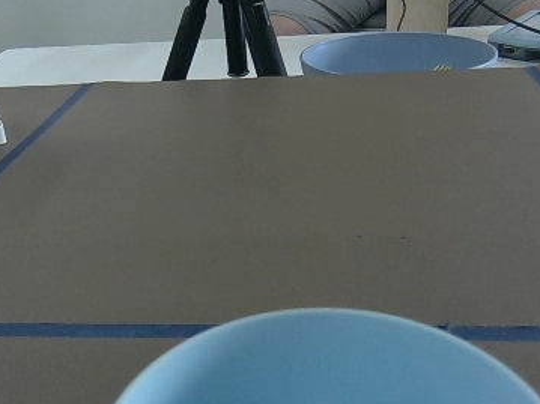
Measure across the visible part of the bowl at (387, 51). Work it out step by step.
Actual size: about 19.6 cm
Opposite edges: (301, 55), (493, 47)
Size in the image = sqrt((493 - 301)^2 + (55 - 47)^2) = 192 px
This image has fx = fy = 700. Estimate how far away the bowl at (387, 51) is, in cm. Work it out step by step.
Distance = focal length * actual size / size in the image = 700 * 19.6 / 192 = 71.5 cm
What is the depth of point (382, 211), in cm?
38.2
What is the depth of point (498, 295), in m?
0.302
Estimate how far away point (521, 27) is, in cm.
108.4
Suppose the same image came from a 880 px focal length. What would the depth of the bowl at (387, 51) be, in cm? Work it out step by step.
Distance = focal length * actual size / size in the image = 880 * 19.6 / 192 = 89.8 cm
